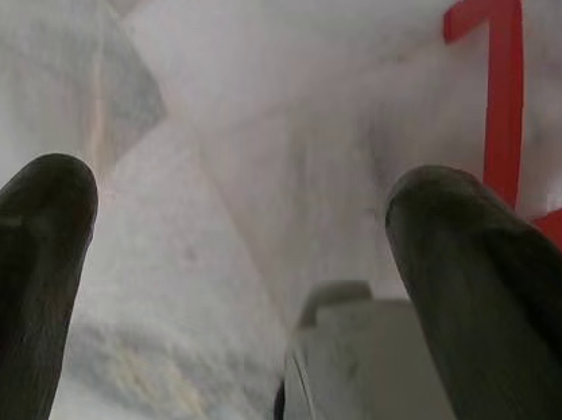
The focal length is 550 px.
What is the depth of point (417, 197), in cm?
9.6
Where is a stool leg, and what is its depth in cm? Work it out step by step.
Location: (503, 132)
Opposite edges: (488, 102), (521, 103)
Span in the image = √((521 - 488)² + (103 - 102)²) = 33 px
Real span ≈ 2.9 cm
Distance from the camera = focal length · real span / span in the image = 550 · 2.9 / 33 = 48.3 cm
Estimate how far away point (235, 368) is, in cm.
55.5
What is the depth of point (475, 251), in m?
0.075
